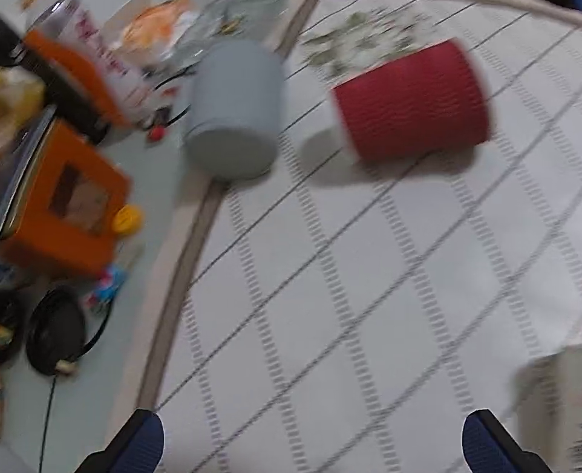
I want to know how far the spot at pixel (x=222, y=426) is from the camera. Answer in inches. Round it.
Around 9 inches.
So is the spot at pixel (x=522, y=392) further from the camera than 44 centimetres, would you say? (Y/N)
N.
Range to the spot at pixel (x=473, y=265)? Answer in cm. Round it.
Roughly 23 centimetres.
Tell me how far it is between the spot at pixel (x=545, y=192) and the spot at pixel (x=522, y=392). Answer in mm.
Approximately 154 millimetres.
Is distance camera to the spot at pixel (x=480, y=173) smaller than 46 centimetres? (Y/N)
Y.
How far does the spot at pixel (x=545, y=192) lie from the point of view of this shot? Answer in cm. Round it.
Looks like 24 centimetres.
